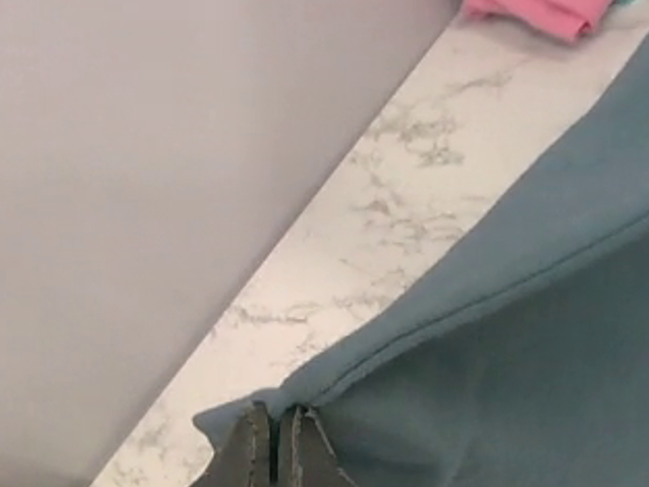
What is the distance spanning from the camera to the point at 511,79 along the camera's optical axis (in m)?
0.888

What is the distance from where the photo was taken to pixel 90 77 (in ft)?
2.260

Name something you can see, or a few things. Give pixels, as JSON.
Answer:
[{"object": "cloth", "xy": [604, 340]}]

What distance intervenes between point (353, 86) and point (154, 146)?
255 mm

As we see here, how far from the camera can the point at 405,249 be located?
2.683 feet

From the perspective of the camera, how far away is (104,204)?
28.97 inches

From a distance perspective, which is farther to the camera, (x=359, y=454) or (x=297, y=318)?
(x=297, y=318)

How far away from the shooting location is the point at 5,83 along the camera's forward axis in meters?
0.640

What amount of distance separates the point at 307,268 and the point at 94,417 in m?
0.269

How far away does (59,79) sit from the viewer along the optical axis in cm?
66.9

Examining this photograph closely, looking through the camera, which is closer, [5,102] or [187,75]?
[5,102]

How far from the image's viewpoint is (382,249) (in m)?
0.830

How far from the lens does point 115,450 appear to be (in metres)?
0.835

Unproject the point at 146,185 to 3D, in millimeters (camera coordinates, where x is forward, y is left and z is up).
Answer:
(760, 167, 53)

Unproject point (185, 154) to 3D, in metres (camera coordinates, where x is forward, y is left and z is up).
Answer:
(0.780, 0.133, 0.084)

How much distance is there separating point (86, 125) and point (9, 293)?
16.1 centimetres

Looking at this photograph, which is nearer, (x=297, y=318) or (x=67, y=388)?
(x=67, y=388)

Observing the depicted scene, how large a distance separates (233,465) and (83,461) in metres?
0.769
